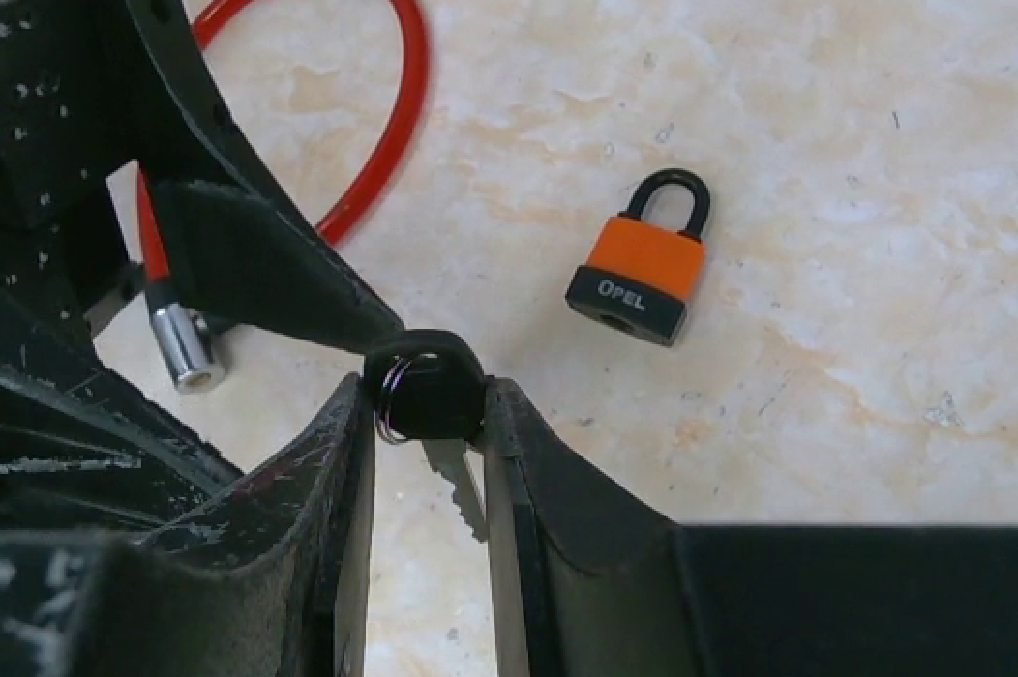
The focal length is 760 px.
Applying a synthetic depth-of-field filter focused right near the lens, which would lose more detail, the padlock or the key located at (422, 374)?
The padlock.
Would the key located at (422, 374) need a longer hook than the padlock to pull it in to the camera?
No.
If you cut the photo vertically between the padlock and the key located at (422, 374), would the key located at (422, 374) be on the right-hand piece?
No.
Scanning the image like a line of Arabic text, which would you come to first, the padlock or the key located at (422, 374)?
The padlock.
